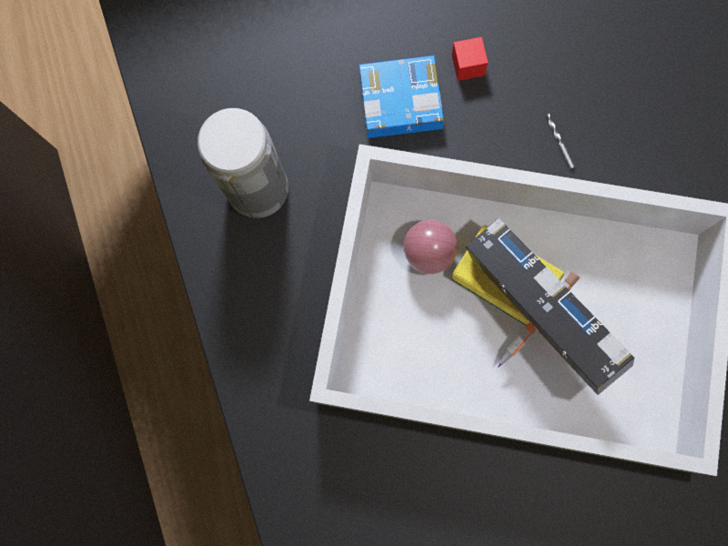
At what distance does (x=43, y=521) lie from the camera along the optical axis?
971 mm

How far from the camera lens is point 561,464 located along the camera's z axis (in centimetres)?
79.4

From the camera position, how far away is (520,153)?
33.93 inches

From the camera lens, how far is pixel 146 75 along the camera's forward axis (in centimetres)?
89.6

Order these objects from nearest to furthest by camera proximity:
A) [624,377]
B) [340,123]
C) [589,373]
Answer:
[589,373] → [624,377] → [340,123]

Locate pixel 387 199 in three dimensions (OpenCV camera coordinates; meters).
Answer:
(0.025, -0.080, 0.853)

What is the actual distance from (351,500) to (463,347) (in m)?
0.194

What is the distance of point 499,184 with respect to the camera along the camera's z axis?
792 millimetres

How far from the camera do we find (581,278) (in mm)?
829

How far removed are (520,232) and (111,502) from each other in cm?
78.0

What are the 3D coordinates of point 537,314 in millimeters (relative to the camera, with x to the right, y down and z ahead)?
(161, 39, 729)

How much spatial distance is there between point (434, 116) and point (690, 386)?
15.07 inches

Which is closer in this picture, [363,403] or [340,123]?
[363,403]

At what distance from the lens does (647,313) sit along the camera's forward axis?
2.686 feet

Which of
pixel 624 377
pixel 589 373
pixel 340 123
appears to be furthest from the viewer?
pixel 340 123

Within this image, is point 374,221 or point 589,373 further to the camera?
point 374,221

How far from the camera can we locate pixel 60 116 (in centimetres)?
156.4

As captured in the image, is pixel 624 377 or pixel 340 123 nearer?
pixel 624 377

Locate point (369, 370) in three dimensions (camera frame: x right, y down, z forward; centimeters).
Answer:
(0.6, 10.2, 81.7)

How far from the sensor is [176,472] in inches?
55.81

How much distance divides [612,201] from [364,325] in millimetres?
282

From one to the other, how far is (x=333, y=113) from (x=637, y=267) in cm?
37.1

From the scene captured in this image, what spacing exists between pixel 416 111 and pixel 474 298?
0.693ft
